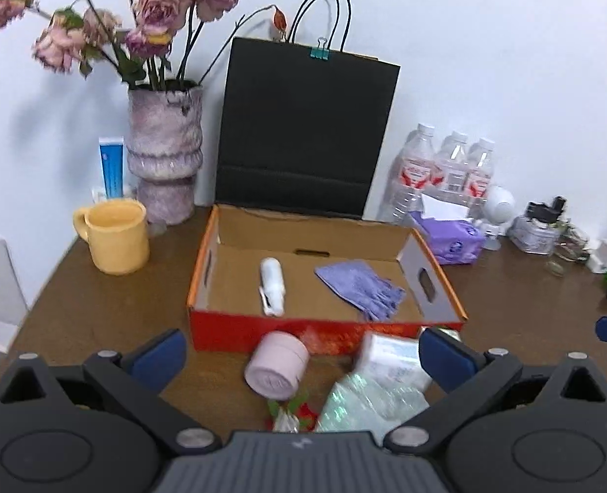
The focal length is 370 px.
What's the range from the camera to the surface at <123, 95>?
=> Approximately 59.1 cm.
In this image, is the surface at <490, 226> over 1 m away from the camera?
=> no
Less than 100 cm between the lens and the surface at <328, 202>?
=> yes
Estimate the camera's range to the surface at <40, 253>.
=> The camera is 76.0 cm from the surface at <40, 253>.
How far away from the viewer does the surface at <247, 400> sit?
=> About 36.8 cm from the camera.
